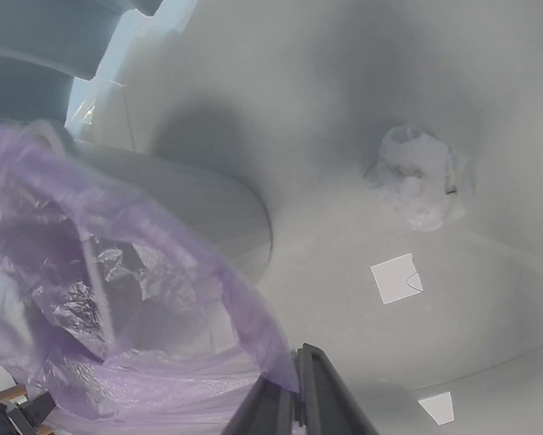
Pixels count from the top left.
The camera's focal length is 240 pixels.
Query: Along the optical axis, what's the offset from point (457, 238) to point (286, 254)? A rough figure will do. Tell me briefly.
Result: Roughly 9cm farther from the camera.
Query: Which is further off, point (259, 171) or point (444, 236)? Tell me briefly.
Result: Point (259, 171) is more distant.
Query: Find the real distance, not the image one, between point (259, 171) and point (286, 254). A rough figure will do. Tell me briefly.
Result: Roughly 11cm in a straight line.
